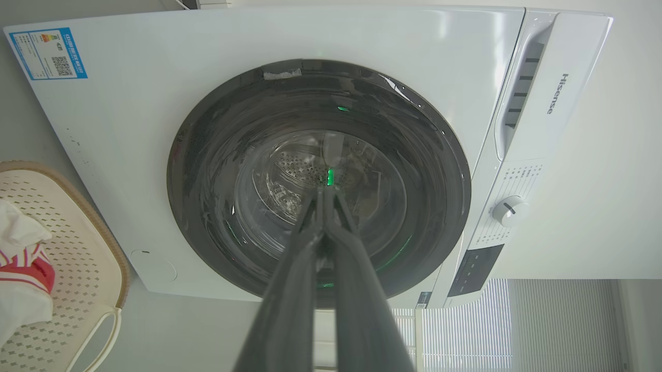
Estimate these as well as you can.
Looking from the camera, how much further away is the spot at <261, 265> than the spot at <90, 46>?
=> Approximately 7.0 in.
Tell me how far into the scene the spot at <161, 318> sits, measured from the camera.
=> Approximately 29.3 in.
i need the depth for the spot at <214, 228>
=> Approximately 18.8 in.
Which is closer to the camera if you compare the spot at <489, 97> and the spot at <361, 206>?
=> The spot at <489, 97>.
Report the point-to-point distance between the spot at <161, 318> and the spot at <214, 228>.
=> Approximately 20.2 in.
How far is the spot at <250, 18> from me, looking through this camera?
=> Approximately 12.7 in.
